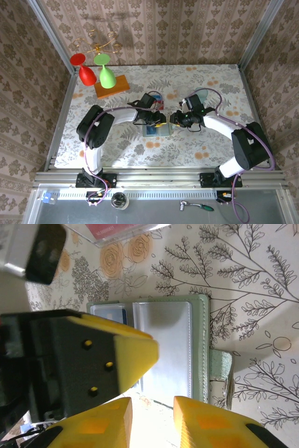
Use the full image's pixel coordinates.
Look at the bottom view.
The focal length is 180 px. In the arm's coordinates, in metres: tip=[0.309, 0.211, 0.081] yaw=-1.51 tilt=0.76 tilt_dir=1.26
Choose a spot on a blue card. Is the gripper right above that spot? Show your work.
Blue card: at (119, 314)
Where the gripper would land: (209, 368)
Gap right in the image ≈ -0.091 m
Gap up in the image ≈ 0.040 m
Image right, in the arm's axes = (cos(yaw), sin(yaw)) = (cos(-1.51), sin(-1.51)) = (0.061, -0.998)
Image up, in the arm's axes = (-sin(yaw), cos(yaw)) = (0.998, 0.061)
Move = gap right × image right + gap up × image up = -0.091 × (0.061, -0.998) + 0.040 × (0.998, 0.061) = (0.034, 0.093) m
Target = tip + move = (0.309, 0.211) + (0.034, 0.093) = (0.343, 0.304) m
Distance to move = √(0.034² + 0.093²) = 0.099 m
Lined up (within 0.02 m)? 0.099 ≥ 0.02, so no
